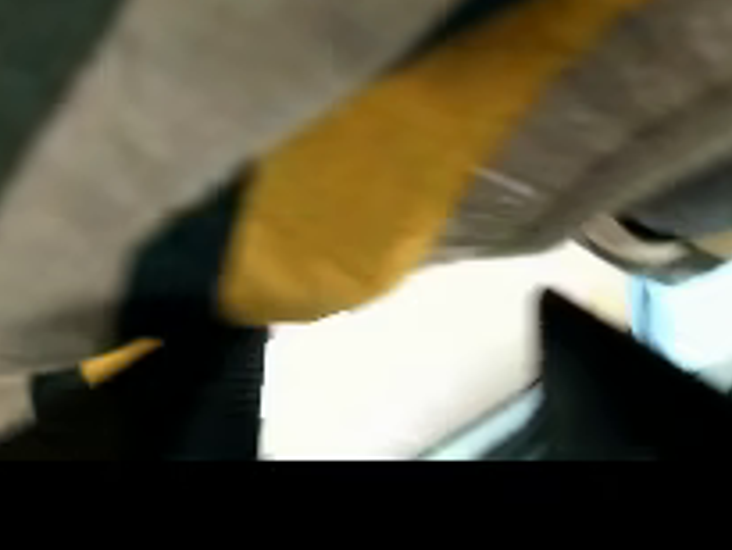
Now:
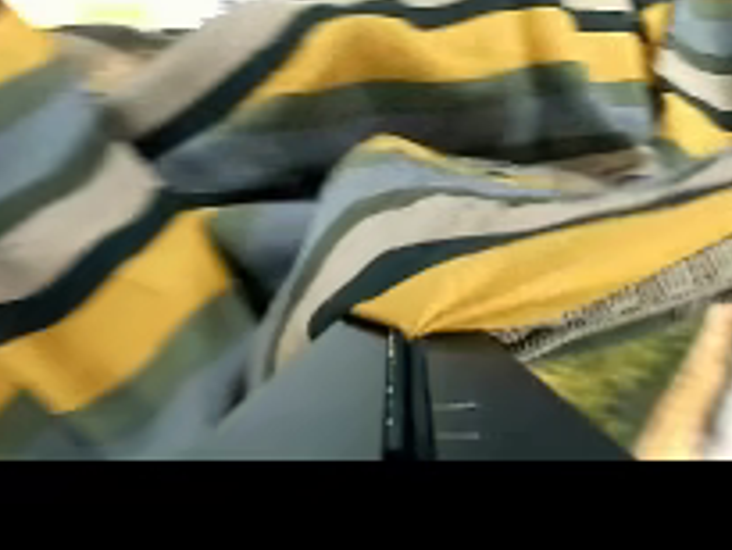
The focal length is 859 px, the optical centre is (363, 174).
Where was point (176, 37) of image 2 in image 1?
out of view
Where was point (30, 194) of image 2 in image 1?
out of view
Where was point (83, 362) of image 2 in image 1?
out of view
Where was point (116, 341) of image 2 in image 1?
out of view
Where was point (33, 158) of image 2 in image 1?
out of view
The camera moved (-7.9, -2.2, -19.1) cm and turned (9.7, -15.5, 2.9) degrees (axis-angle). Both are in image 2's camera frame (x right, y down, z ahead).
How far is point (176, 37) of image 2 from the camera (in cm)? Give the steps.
In image 1: out of view, so can't triangulate
Estimated depth ≈ 37.0 cm
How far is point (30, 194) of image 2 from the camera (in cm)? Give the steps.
In image 1: out of view, so can't triangulate
Estimated depth ≈ 31.0 cm
